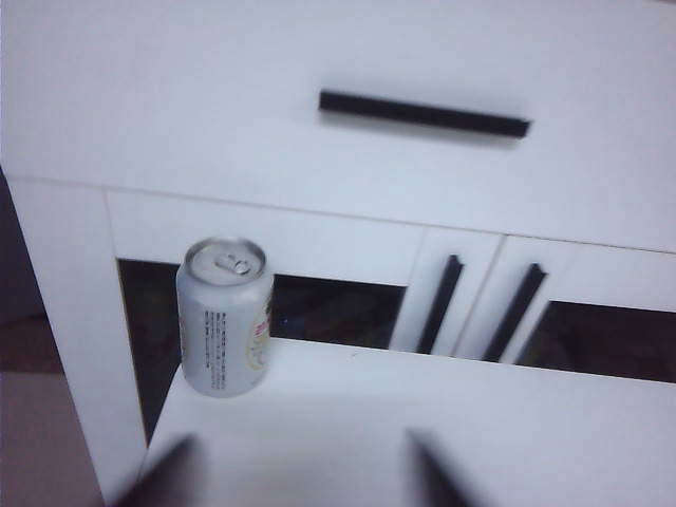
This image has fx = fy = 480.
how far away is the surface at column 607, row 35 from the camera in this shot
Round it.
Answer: roughly 31 cm
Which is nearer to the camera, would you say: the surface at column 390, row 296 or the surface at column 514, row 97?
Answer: the surface at column 514, row 97
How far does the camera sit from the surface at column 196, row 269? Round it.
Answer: roughly 31 cm
